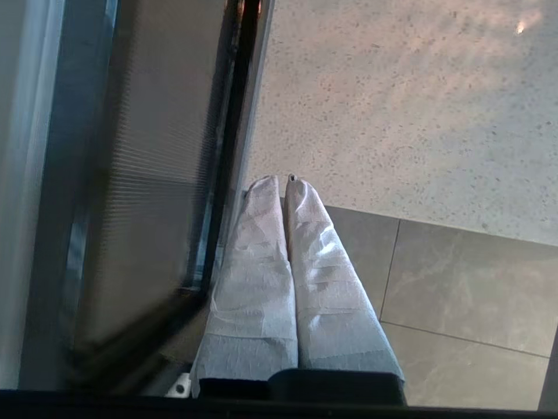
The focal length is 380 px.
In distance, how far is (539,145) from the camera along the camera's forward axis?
0.337 meters

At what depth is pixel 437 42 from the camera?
0.338m

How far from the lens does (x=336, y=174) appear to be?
35.3cm

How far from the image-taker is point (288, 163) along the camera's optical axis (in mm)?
357

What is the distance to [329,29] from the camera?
0.346 metres

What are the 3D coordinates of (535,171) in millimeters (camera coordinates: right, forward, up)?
(218, 338, 32)

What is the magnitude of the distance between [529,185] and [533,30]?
13.0 cm

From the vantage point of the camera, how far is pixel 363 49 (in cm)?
34.4

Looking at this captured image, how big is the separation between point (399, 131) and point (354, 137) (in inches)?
1.53

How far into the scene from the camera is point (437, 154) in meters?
0.344

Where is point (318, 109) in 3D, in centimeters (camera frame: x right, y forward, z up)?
(3.5, 35.1, 9.3)

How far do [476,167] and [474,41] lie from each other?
10.9 cm

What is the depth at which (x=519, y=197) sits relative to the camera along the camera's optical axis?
0.341m

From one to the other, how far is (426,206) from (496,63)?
0.440ft

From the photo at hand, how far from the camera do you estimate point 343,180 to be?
0.353m

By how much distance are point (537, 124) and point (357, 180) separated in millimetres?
154

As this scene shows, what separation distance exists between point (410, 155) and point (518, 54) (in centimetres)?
11.8

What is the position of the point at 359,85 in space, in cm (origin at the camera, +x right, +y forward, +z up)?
(7.2, 34.6, 11.2)
